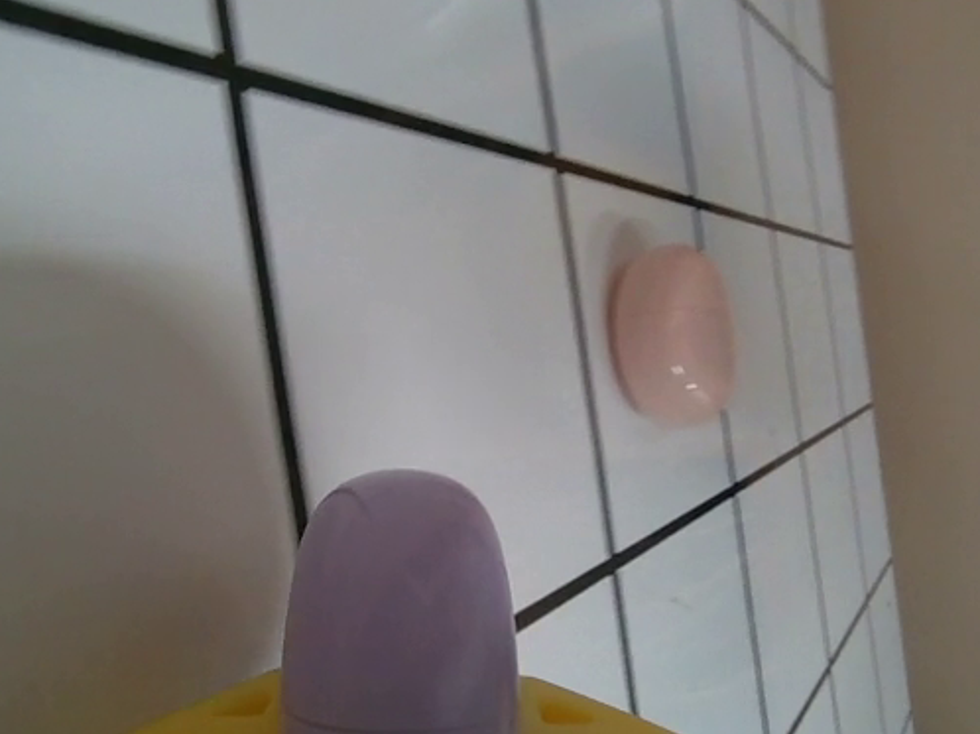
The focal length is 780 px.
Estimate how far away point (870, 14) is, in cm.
52.6
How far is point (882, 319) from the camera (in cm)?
54.2
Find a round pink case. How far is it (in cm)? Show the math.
Pixel: (672, 347)
Endpoints: (671, 244), (671, 424)
Size in the image = 424 - 244 = 180 px
Actual size ≈ 4.7 cm
Distance from the camera = focal length × actual size / size in the image = 780 × 4.7 / 180 = 20.4 cm
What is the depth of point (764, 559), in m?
0.289
